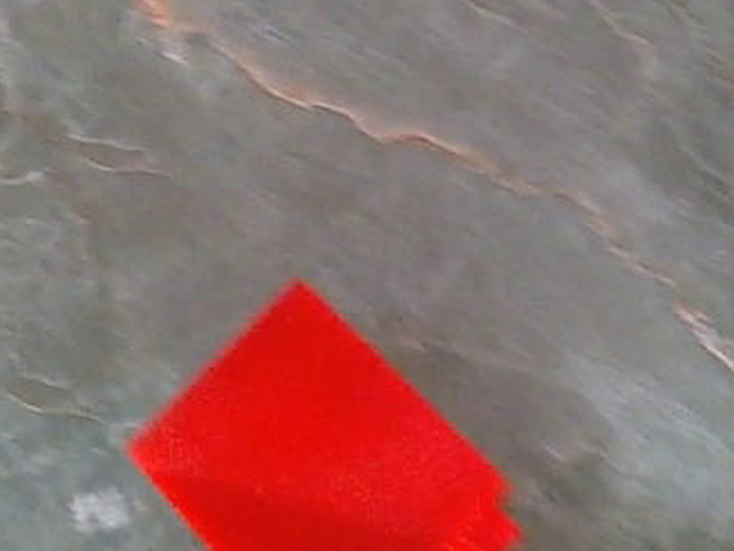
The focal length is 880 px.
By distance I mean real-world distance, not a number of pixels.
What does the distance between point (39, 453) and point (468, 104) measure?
0.311ft

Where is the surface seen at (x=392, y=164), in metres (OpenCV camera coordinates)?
(0.005, -0.020, 0.154)

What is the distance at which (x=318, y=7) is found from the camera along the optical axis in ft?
0.542

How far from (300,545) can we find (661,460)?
5.8cm

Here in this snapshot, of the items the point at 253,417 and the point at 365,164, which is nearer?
the point at 253,417

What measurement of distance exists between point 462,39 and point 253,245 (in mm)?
53

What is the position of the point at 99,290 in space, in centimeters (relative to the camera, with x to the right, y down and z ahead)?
(-4.7, 0.2, 15.6)

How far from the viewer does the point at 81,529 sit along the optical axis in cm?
14.4

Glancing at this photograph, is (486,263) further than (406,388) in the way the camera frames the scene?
Yes

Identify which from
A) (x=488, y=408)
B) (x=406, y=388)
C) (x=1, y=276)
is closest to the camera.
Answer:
(x=406, y=388)

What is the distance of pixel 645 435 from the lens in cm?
13.4

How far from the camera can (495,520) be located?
10.8 centimetres

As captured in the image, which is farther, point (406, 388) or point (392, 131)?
point (392, 131)

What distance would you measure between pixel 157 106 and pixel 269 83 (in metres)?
0.022

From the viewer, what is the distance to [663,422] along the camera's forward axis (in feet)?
0.440

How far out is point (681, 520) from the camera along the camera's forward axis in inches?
5.12

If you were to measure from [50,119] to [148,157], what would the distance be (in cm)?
2.3

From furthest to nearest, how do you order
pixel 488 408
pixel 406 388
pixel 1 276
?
pixel 1 276 > pixel 488 408 > pixel 406 388

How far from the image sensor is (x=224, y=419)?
0.371 ft

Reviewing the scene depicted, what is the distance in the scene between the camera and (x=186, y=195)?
0.158m

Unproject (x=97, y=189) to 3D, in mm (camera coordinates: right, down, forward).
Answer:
(-50, -16, 162)

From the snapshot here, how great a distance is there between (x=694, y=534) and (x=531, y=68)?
82 mm

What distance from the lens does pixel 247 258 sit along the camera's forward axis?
153mm
